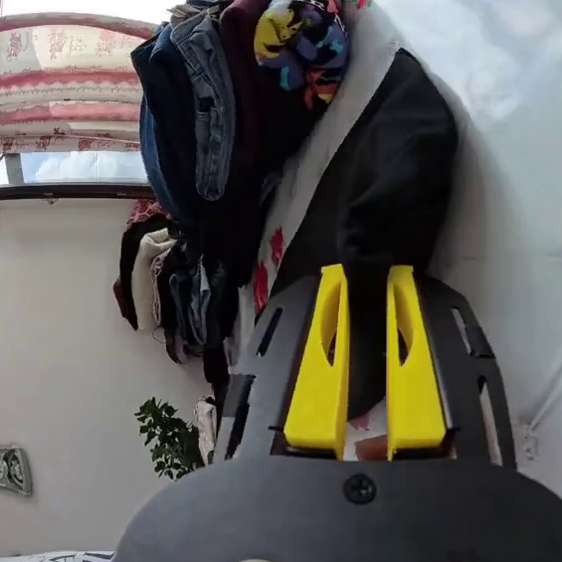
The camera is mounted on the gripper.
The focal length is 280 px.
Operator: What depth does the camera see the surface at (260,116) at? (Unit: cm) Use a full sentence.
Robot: From the viewpoint of this photo, the surface at (260,116) is 46.7 cm away.
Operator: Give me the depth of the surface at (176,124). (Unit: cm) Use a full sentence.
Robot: Measured from the camera, the surface at (176,124) is 47.6 cm away.
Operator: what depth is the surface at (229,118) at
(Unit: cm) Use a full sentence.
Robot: In camera coordinates, the surface at (229,118) has a depth of 47.2 cm.
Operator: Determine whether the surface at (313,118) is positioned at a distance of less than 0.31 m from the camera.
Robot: no
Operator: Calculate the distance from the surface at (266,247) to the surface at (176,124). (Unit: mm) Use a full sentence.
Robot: The direct distance between the surface at (266,247) and the surface at (176,124) works out to 384 mm.
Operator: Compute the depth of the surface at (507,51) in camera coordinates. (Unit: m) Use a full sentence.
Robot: The distance from the camera to the surface at (507,51) is 0.122 m.
